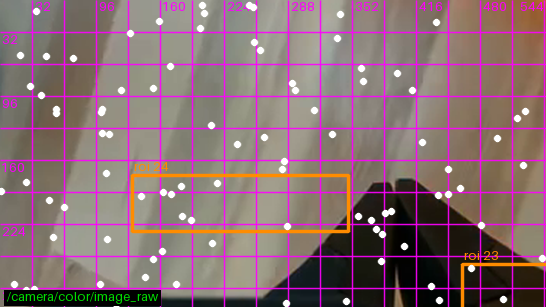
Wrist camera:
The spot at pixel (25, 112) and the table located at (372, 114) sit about 16 cm from each other.
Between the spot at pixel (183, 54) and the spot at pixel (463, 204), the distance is 12 cm.
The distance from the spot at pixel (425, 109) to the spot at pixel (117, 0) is 14 cm.
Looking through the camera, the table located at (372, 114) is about 17 cm away.
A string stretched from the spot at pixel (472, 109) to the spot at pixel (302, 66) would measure 6 cm.
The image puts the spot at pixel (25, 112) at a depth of 24 cm.
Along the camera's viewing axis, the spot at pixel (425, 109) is 16 cm out.
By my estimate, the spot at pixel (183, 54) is 20 cm from the camera.
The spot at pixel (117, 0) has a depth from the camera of 22 cm.
